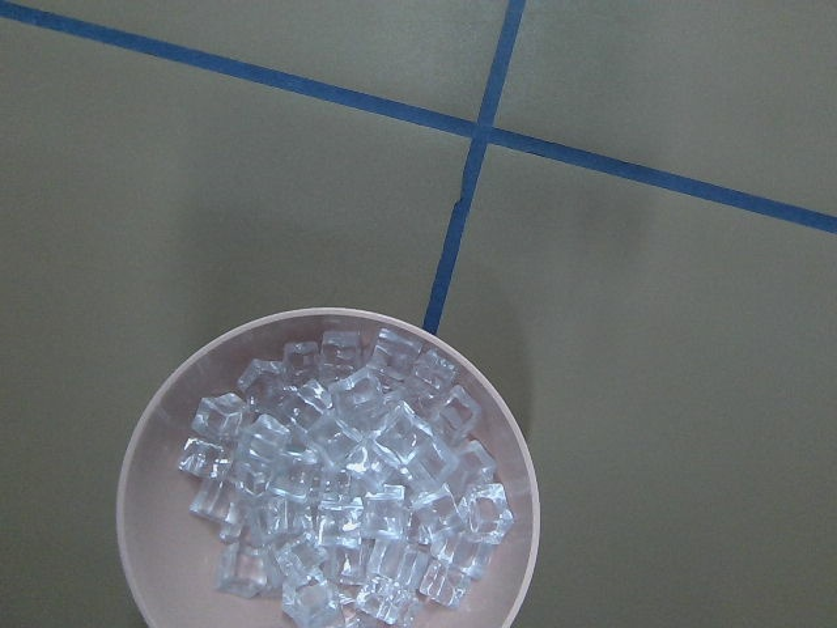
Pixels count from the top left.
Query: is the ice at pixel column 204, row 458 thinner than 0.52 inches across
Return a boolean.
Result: false
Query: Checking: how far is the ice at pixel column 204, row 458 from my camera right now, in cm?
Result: approx. 33.5 centimetres
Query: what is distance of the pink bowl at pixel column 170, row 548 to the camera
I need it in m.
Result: approx. 0.322 metres
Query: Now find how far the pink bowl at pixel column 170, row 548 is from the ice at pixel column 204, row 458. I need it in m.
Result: approx. 0.049 metres
